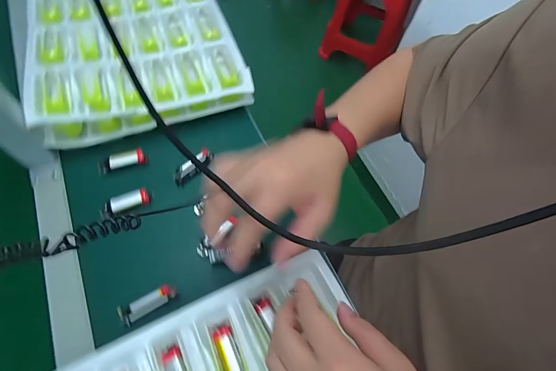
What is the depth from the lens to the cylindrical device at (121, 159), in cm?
41.4
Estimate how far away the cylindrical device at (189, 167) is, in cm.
41.2
